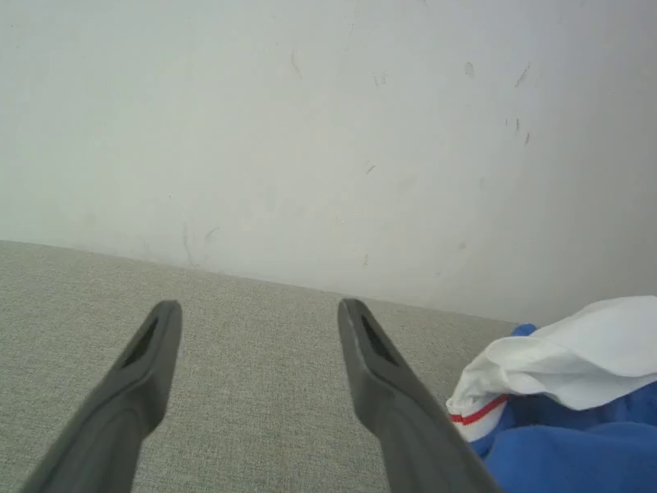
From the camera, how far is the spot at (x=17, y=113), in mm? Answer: Close to 468 millimetres.
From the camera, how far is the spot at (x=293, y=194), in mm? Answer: Close to 537 millimetres.
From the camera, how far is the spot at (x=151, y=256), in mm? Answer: Close to 563 millimetres.
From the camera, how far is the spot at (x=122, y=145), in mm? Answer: Close to 496 millimetres.
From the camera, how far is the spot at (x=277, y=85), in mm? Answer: Close to 481 millimetres.
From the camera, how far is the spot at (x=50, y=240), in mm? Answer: Close to 542 millimetres.
